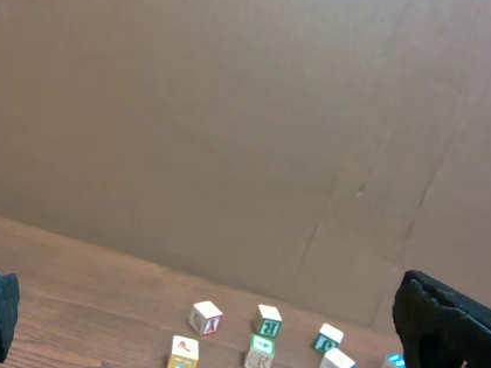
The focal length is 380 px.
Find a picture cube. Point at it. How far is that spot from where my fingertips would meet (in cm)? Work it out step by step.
Where the fingertips would meet: at (188, 292), depth ≈ 9.5 cm
Picture cube: at (205, 319), depth ≈ 50.5 cm
Forward = object depth − fingertip depth = 50.5 − 9.5 = 41.0 cm
Right of the fingertips ≈ 1.8 cm
Down from the fingertips ≈ 18.2 cm
Total distance = √(forward² + right² + down²) = √(41.0² + 1.8² + 18.2²) = 44.9 cm
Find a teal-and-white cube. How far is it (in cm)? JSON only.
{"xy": [329, 338], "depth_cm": 53.4}
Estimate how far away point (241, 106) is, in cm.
60.8
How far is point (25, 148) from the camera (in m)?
0.689
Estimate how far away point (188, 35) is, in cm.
60.1
